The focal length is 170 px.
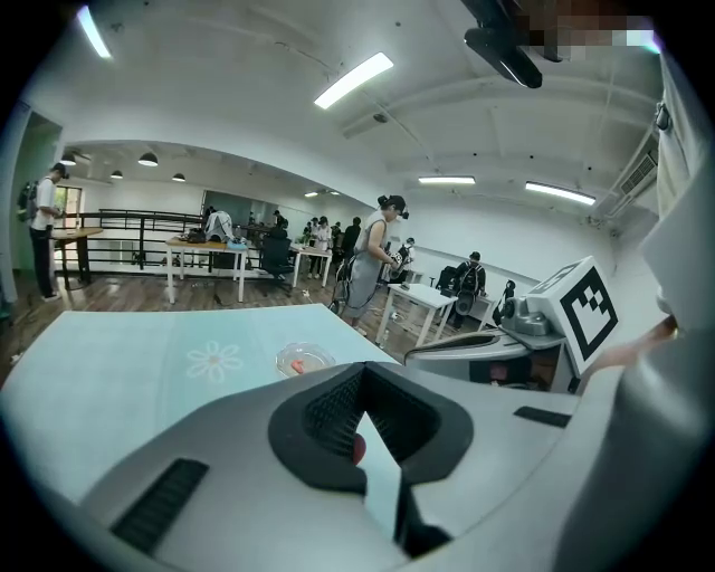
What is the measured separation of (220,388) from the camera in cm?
27.7

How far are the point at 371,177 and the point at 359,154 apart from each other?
25.13 inches

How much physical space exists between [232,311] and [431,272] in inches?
186.20

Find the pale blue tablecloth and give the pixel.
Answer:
(123, 370)

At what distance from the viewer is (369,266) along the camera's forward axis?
1.479 m

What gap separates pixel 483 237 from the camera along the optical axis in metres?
3.514

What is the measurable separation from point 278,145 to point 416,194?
3.932 m

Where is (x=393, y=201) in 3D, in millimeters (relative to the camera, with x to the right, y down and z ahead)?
(307, -760, 1445)

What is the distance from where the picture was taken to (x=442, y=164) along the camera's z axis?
121.21 inches

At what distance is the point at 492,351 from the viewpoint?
105 mm

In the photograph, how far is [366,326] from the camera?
231.2 cm

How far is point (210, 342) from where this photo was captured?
1.260 ft

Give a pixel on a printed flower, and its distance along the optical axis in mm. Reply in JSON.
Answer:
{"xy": [216, 360], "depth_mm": 340}

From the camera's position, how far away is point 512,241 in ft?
9.995

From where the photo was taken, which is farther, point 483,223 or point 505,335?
point 483,223

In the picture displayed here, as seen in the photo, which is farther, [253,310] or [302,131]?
[302,131]

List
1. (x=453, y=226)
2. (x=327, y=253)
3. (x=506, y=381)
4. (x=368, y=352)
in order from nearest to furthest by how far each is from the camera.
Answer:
(x=506, y=381)
(x=368, y=352)
(x=327, y=253)
(x=453, y=226)

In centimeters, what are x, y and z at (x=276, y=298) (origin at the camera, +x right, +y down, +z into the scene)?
(-123.6, 21.8, 232.8)

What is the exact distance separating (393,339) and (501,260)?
10.870ft
